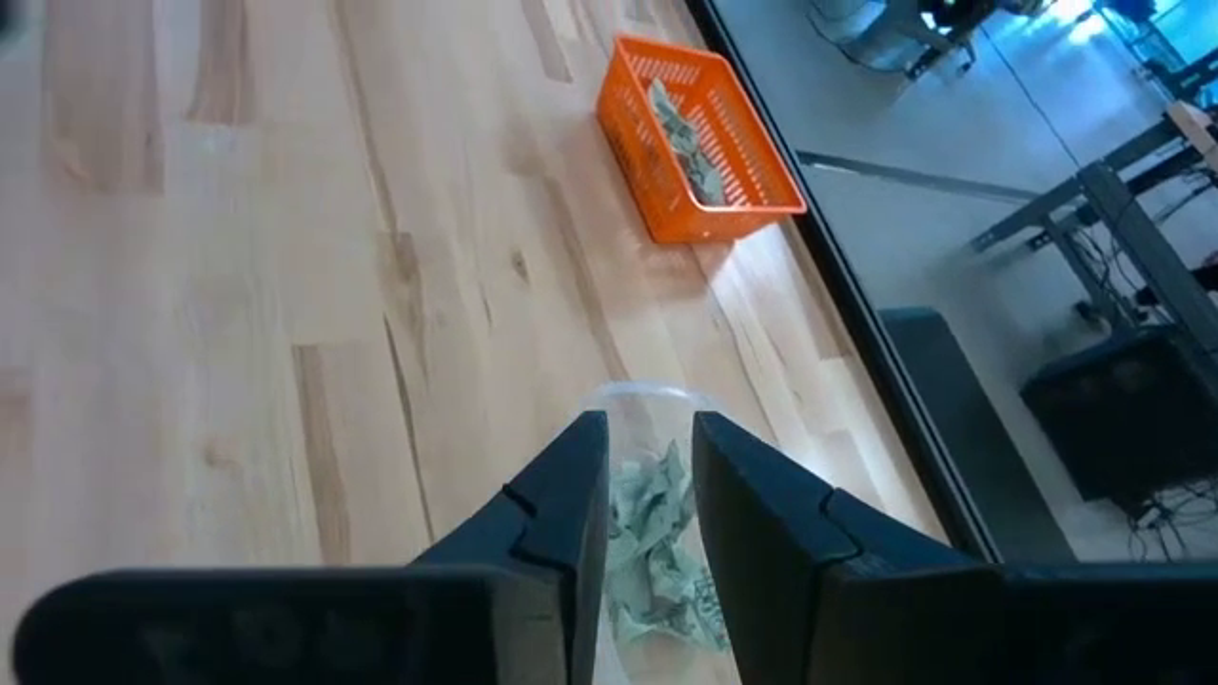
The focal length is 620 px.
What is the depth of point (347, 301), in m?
0.30
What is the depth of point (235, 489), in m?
0.24
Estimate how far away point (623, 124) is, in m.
0.44
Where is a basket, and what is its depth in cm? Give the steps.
Position in the image: (695, 73)
Edge pixels: (645, 39), (736, 236)
Apparent size = √((736 - 645)² + (236 - 39)²) = 217 px
Actual size ≈ 15.7 cm
Distance = focal length · actual size / apparent size = 620 · 15.7 / 217 = 44.9 cm
